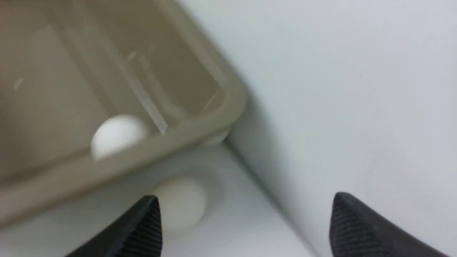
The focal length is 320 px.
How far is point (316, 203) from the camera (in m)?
0.26
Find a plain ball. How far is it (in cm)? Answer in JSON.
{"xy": [181, 193], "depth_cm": 27.0}
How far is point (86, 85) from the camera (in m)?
0.30
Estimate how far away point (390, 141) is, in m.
0.18
